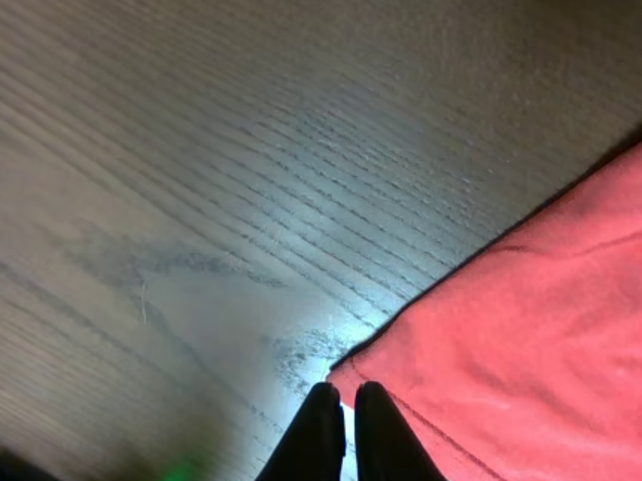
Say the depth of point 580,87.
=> 16.2 cm
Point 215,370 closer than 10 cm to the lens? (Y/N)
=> N
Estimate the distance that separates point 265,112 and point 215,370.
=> 12.8 cm
